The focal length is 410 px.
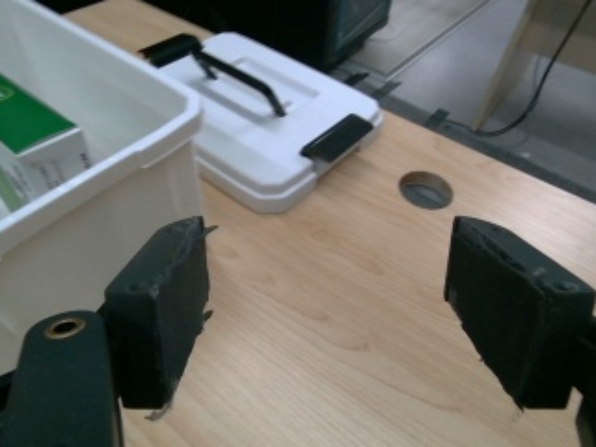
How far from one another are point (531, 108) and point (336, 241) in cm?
150.1

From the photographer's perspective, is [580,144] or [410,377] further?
[580,144]

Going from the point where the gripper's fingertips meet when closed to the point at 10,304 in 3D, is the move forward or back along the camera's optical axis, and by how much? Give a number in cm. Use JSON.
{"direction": "forward", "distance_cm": 6.7}

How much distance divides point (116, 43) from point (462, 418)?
547 mm

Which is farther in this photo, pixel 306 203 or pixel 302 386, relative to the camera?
pixel 306 203

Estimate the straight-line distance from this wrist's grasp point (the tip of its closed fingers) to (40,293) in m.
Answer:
0.155

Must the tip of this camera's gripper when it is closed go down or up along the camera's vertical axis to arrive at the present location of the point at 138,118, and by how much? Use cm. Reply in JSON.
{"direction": "up", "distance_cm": 7.6}

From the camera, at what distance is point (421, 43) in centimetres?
182.7

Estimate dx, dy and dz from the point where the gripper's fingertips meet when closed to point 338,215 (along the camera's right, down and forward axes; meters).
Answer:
(0.025, -0.013, 0.226)

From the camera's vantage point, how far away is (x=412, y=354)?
26.3cm

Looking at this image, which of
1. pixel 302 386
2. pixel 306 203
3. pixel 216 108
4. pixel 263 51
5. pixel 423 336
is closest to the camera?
pixel 302 386

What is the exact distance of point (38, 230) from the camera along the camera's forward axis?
167 millimetres

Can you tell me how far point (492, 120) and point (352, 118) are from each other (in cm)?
129.6

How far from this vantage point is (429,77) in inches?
64.27

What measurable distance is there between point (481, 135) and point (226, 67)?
1252mm

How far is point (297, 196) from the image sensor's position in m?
0.339

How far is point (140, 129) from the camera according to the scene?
274 mm

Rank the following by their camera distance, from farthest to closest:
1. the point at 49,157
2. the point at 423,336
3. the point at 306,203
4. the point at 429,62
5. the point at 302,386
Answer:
the point at 429,62 > the point at 306,203 > the point at 423,336 > the point at 302,386 > the point at 49,157

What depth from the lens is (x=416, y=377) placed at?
0.254 m

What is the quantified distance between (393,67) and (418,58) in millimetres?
151

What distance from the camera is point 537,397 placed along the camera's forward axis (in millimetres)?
71

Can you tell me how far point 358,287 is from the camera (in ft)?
0.966

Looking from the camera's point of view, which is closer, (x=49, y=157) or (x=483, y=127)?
(x=49, y=157)

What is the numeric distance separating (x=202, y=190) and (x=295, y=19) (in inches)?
49.25

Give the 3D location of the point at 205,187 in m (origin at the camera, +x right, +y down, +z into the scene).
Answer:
(-0.080, -0.032, 0.353)

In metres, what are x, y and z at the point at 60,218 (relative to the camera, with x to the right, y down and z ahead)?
(-0.105, -0.002, 0.177)

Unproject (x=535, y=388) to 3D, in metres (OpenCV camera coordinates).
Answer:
(0.041, 0.029, 0.070)
